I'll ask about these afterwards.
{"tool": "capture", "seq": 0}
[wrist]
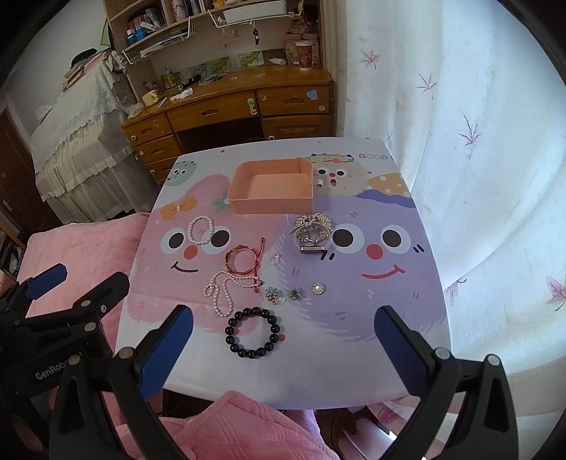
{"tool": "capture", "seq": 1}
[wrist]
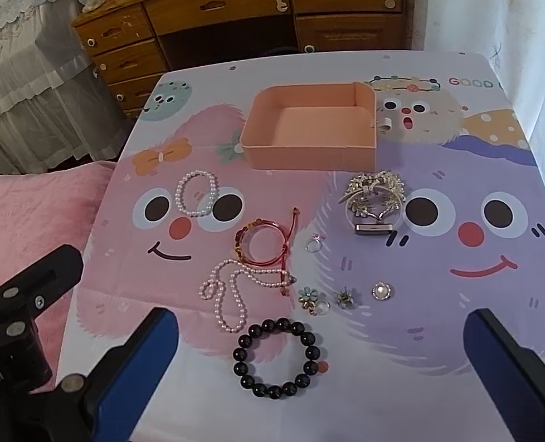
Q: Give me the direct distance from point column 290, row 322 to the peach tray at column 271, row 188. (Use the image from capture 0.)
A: roughly 30.4 cm
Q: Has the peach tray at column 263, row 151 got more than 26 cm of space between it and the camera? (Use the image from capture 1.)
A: yes
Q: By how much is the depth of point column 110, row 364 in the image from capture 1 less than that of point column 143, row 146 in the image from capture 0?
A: 94.3 cm
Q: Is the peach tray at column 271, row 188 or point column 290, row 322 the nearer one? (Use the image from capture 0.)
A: point column 290, row 322
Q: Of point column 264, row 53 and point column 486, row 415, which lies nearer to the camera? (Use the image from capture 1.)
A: point column 486, row 415
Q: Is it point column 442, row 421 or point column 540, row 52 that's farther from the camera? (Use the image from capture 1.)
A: point column 540, row 52
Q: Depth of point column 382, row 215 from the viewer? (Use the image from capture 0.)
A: roughly 42.5 cm
